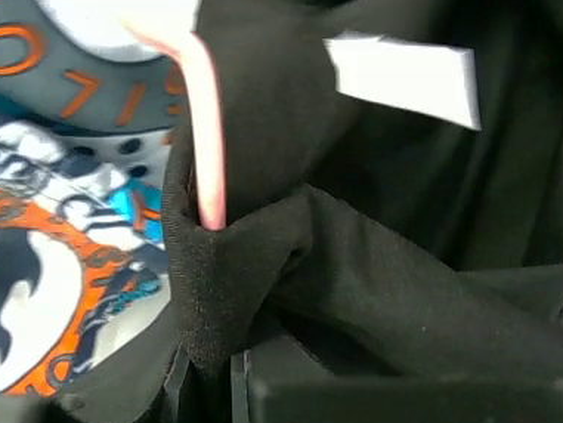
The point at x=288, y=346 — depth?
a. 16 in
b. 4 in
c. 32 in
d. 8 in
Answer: b.
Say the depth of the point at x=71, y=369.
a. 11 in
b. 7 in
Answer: a.
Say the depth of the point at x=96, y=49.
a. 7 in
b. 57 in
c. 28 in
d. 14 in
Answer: a.
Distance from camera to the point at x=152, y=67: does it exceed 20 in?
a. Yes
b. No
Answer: b.
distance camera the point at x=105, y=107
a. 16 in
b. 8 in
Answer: b.
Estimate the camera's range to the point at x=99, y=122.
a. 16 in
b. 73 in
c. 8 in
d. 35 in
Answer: c.
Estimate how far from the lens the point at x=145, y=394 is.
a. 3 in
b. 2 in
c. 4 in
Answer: a.
